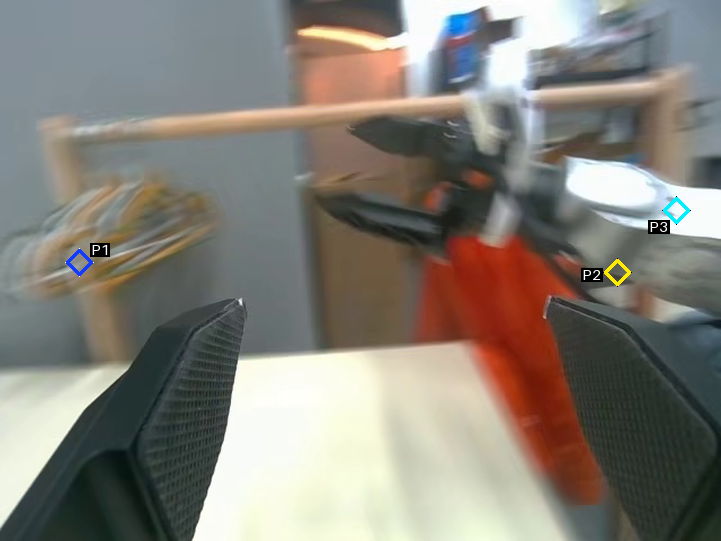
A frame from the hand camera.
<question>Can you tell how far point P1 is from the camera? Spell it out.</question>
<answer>forty-seven centimetres</answer>
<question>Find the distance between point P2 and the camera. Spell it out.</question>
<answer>twenty-seven centimetres</answer>
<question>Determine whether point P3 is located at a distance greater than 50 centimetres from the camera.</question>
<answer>no</answer>
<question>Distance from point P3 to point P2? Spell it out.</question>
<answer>five centimetres</answer>
